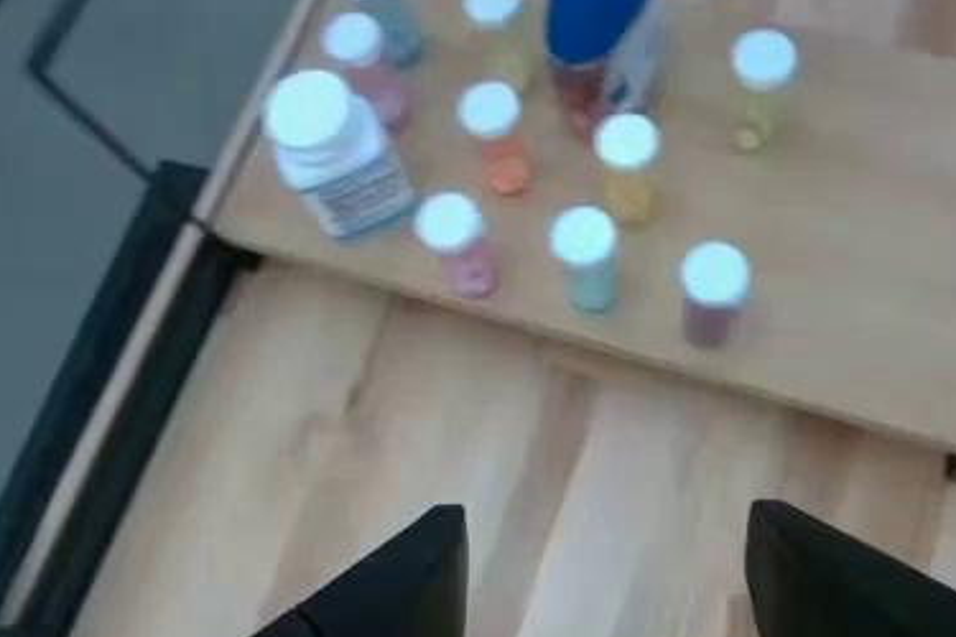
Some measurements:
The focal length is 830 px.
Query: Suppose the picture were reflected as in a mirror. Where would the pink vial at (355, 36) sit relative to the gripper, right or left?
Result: right
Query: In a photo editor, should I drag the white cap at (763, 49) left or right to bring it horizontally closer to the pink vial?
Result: left
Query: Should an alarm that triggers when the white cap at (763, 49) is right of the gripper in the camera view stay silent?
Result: no
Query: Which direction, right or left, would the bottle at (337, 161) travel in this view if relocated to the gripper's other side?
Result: right
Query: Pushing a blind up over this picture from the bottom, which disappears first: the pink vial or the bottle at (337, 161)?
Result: the bottle
